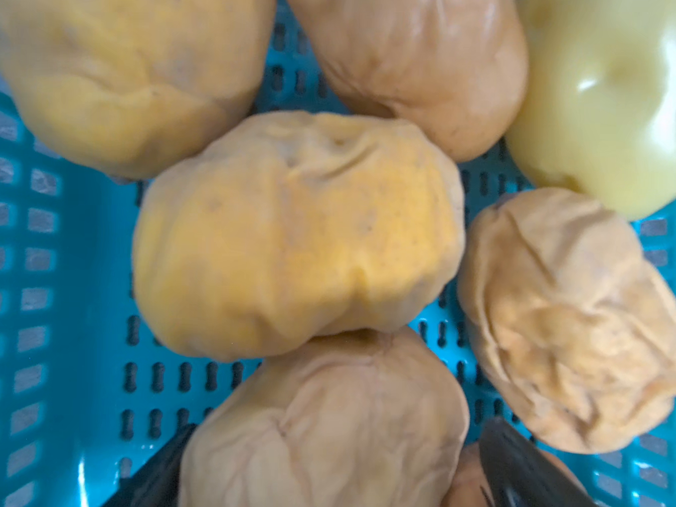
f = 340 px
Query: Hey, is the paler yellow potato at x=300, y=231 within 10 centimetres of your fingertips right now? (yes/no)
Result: Yes
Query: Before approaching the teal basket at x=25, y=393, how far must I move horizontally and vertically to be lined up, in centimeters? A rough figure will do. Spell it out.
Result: Nine centimetres left, one centimetre up
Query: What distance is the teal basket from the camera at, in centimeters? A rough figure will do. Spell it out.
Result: Ten centimetres
